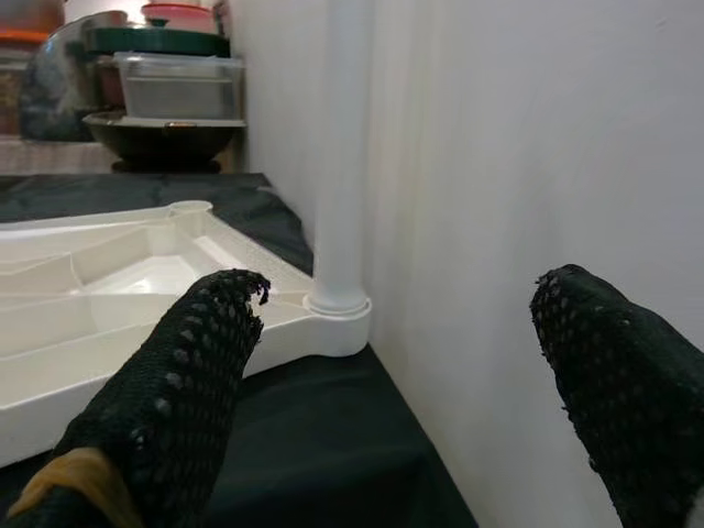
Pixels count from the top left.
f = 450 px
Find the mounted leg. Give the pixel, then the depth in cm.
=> (340,166), 29.7 centimeters
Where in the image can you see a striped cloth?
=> Not in this picture.
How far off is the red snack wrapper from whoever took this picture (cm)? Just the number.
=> Not visible.
